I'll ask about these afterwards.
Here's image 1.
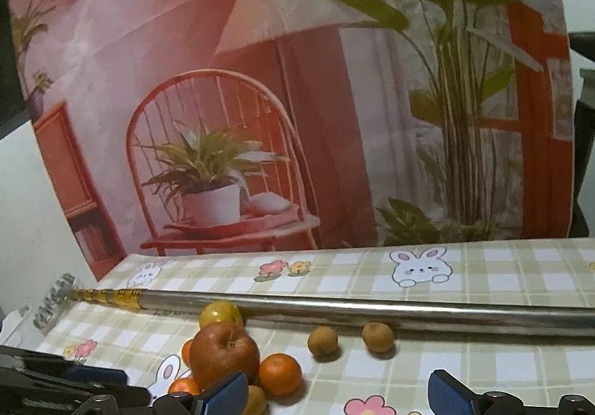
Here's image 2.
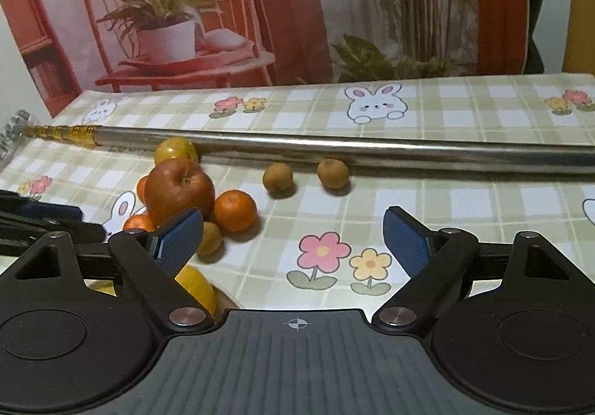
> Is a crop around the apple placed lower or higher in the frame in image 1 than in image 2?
lower
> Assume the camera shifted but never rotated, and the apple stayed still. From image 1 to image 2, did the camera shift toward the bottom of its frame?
yes
